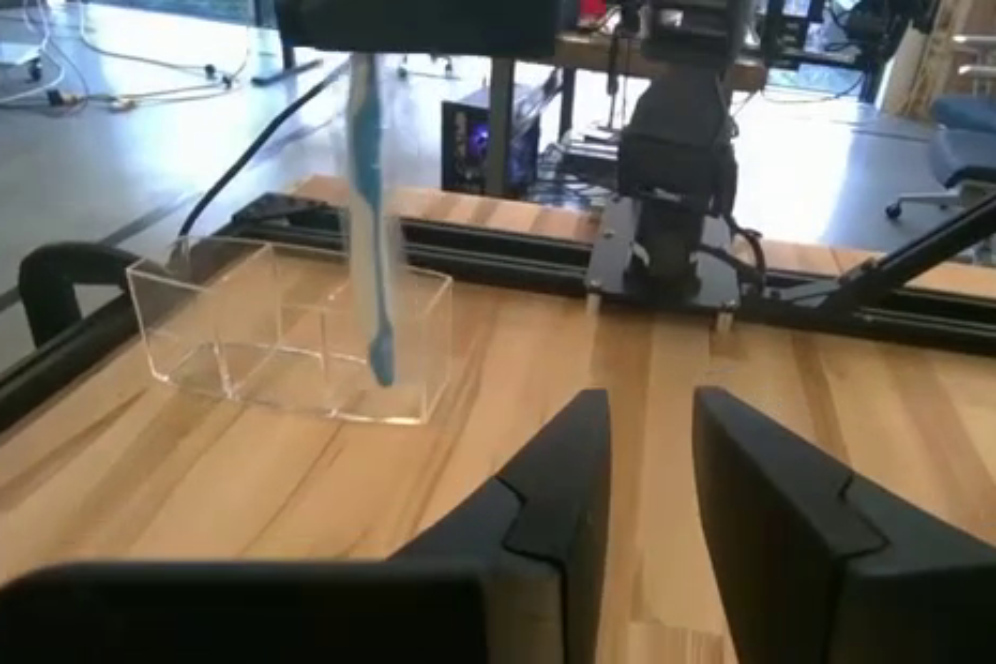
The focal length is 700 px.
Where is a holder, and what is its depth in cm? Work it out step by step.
Location: (253, 335)
Edge pixels: (135, 306), (450, 351)
Size in the image = √((450 − 135)² + (351 − 306)²) = 318 px
Real size ≈ 19.7 cm
Depth = focal length × real size / size in the image = 700 × 19.7 / 318 = 43.4 cm
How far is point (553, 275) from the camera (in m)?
0.58
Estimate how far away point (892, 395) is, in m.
0.51
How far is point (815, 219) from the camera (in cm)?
299.2
